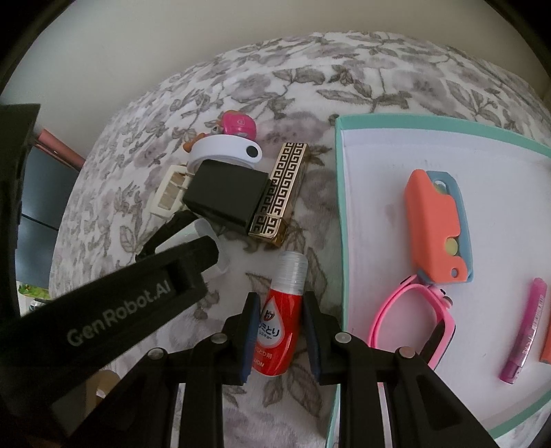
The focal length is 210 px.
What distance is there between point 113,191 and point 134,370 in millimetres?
344

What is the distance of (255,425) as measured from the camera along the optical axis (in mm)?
115

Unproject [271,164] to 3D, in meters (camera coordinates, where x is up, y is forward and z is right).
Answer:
(0.066, 0.170, -0.006)

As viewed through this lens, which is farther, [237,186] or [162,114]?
[162,114]

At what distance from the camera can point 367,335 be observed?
11.2cm

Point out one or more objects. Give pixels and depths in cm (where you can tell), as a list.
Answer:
- pink band [391,310]
- orange case [436,224]: 9.4 cm
- tray [373,212]: 12.9 cm
- red bottle [281,317]: 10.9 cm
- pink pen [523,331]

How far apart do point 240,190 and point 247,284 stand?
66mm

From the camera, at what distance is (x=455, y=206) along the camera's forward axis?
0.092 meters

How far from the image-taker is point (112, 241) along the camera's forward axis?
230mm

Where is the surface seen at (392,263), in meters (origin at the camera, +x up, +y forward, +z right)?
(-0.012, 0.117, 0.070)

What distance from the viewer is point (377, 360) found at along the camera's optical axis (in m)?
0.066

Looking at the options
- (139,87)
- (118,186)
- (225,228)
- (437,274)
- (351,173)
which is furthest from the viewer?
(139,87)

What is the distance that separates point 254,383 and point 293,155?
0.549ft

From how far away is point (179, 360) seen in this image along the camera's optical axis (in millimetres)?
65

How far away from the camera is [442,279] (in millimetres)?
85

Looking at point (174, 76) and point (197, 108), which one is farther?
point (174, 76)

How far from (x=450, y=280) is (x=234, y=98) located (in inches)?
11.23

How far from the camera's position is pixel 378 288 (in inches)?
4.60
